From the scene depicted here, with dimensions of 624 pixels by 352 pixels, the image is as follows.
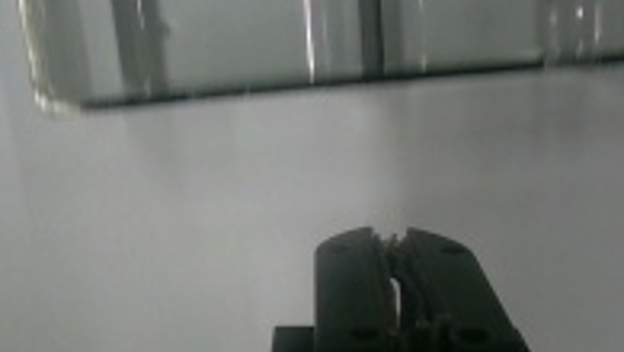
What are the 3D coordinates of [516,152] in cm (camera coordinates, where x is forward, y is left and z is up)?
(17.1, -5.0, 0.6)

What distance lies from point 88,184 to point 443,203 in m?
0.086

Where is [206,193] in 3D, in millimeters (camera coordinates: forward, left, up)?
(168, 25, -5)

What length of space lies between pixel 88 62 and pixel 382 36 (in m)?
0.067

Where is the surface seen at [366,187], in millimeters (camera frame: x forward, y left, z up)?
(170, -13, -3)

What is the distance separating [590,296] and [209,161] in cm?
10.3

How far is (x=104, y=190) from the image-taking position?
167mm

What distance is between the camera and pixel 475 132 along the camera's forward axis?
17.0 centimetres

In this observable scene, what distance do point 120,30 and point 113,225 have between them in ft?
0.148

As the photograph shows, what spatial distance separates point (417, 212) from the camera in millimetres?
172

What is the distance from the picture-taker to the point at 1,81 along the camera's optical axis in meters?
0.162

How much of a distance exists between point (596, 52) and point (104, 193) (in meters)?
0.122

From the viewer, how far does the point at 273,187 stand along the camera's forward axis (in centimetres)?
16.9

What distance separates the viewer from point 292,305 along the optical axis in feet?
0.568

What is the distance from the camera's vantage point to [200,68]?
0.536 ft

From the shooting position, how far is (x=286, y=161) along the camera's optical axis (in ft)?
0.551

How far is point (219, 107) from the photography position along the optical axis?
16.5 centimetres
